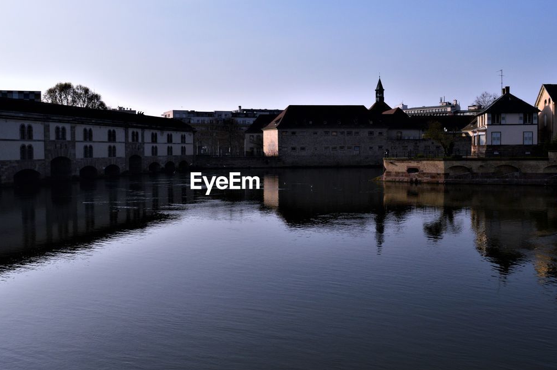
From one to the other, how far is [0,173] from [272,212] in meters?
31.8

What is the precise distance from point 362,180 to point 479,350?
50.6 meters

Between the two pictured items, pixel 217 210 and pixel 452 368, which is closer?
pixel 452 368

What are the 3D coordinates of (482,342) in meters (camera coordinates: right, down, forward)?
(4.51, 3.48, 11.64)

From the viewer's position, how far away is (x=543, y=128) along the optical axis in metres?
60.9

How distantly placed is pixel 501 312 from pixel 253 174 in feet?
202

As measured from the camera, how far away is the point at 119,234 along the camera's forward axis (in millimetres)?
25782

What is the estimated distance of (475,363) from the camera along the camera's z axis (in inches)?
415

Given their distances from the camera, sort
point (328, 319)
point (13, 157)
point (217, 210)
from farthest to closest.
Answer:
point (13, 157), point (217, 210), point (328, 319)

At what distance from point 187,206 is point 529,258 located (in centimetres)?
2435

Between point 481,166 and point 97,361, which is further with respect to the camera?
point 481,166

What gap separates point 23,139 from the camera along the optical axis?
5385cm

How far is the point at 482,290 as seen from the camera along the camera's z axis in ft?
50.9

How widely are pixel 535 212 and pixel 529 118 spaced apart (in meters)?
30.1

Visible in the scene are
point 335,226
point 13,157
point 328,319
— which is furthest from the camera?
point 13,157

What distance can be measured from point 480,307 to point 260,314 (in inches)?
230

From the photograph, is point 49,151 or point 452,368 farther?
point 49,151

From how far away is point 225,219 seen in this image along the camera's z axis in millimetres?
30631

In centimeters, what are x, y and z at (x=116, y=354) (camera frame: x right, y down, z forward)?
(-342, 358, 1110)

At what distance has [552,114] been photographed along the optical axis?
2207 inches

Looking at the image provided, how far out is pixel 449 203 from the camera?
122 ft

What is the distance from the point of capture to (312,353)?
11.1 metres

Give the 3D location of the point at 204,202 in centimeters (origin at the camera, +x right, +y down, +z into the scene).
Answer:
(-570, 134, 4052)
